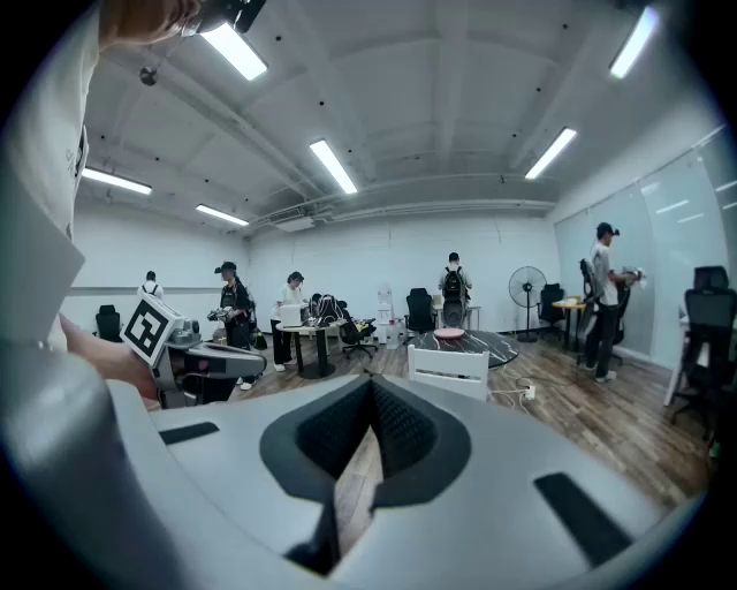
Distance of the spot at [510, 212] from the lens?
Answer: 3.10 m
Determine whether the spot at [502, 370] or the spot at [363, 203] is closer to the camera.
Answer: the spot at [502, 370]
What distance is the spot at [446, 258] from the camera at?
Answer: 3.49 m
